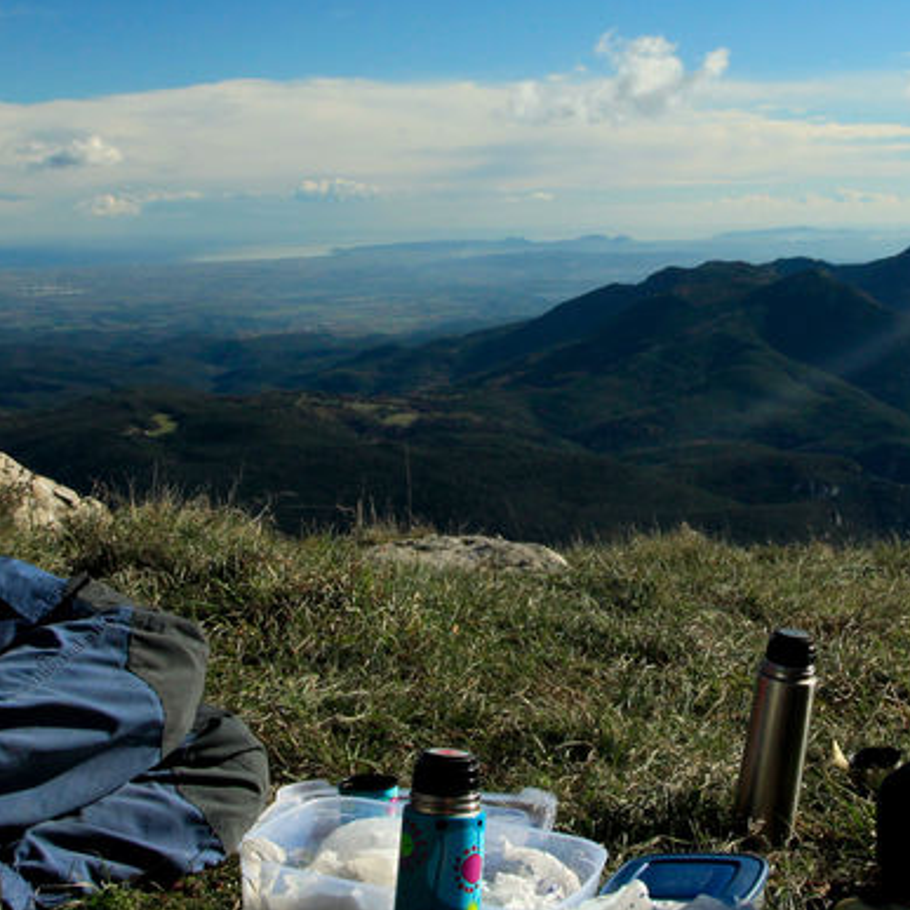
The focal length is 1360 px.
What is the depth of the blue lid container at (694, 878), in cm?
307.2
